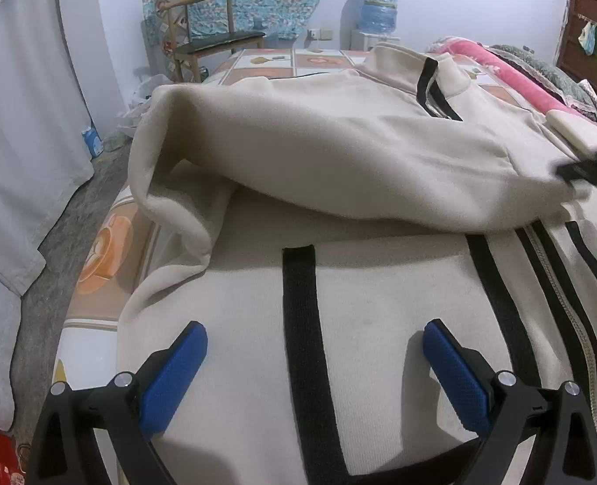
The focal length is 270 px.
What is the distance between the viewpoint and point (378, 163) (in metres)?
0.114

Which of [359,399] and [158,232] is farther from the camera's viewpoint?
[158,232]

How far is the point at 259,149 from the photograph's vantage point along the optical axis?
11.4 cm

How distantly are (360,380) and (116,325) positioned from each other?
13.5 centimetres

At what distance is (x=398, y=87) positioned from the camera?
0.821 ft

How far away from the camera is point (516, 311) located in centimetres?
10.3

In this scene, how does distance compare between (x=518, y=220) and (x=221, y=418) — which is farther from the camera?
(x=518, y=220)

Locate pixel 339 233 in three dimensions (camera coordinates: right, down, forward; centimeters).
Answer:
(2.2, -0.5, 14.3)

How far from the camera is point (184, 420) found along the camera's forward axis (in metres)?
0.086

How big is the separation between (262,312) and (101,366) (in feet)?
0.358

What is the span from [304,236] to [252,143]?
55 mm

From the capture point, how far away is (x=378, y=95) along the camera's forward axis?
255mm

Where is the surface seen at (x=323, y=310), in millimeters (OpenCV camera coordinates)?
(10, 29, 113)

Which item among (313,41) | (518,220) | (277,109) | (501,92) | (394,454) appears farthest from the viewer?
(313,41)

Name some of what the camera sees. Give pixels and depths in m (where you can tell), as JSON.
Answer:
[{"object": "big cream jacket", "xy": [380, 322], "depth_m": 0.110}, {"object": "bed", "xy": [99, 252], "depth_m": 0.152}, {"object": "floor", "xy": [55, 243]}, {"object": "zipper", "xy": [577, 322]}]

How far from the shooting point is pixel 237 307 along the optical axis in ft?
0.382

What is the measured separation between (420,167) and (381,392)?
0.109m

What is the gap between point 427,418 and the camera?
0.275 feet
